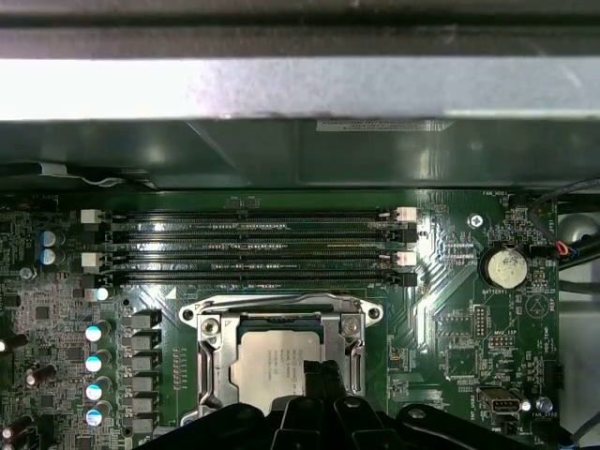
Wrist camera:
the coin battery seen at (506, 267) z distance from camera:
18.3 centimetres
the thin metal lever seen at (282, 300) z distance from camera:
18.5 centimetres
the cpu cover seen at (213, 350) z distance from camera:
18.4 centimetres
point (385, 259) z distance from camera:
18.5 centimetres
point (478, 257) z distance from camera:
18.9 centimetres
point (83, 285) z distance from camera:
16.9 centimetres
